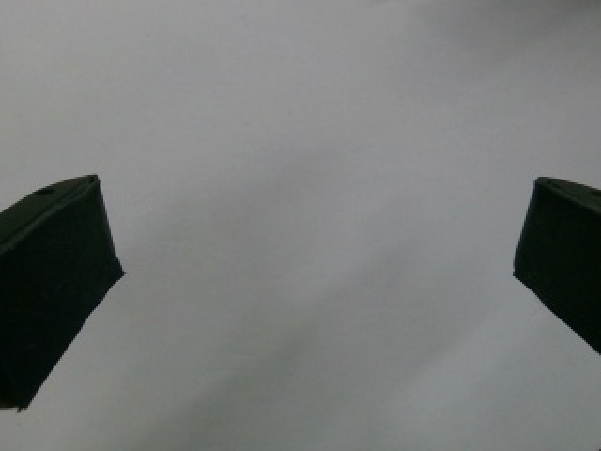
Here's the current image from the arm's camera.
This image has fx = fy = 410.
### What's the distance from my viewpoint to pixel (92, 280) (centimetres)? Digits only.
8.5

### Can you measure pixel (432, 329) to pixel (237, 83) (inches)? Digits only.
6.5

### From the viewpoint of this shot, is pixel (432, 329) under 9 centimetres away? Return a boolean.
False

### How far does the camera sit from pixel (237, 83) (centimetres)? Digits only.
22.9

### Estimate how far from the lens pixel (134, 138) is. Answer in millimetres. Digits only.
210

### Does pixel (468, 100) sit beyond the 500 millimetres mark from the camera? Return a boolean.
False

